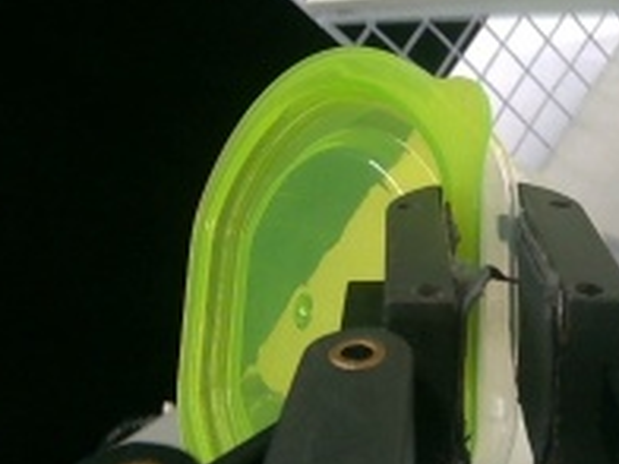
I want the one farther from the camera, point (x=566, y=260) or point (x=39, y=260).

point (x=39, y=260)

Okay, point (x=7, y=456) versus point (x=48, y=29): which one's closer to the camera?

point (x=48, y=29)

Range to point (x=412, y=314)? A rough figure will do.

about 80 millimetres

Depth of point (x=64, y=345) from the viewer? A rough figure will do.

about 1250 millimetres

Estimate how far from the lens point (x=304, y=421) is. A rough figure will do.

about 66 millimetres

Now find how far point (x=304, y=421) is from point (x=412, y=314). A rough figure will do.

about 21 millimetres

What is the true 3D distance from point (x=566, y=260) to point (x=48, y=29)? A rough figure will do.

about 1136 millimetres

